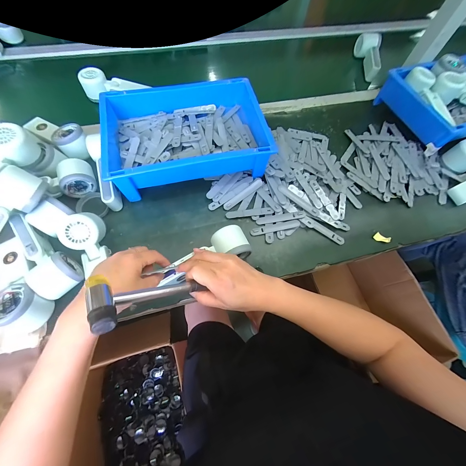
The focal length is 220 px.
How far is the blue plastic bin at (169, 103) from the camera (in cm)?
44.7
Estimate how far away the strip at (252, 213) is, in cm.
43.3
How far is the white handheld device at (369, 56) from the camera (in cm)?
64.6
